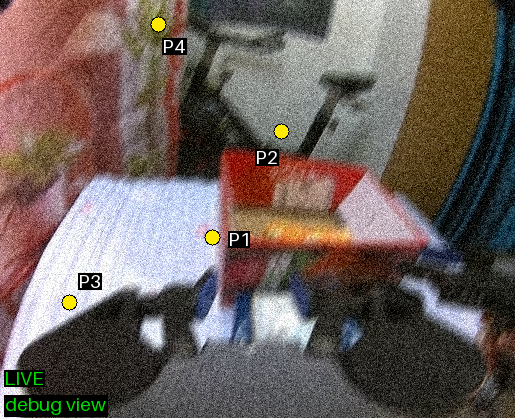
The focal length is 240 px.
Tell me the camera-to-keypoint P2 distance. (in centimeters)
129
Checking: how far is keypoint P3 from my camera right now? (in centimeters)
26
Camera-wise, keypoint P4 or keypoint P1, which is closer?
keypoint P1
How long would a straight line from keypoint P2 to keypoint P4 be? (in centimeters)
90
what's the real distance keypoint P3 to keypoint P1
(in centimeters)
27
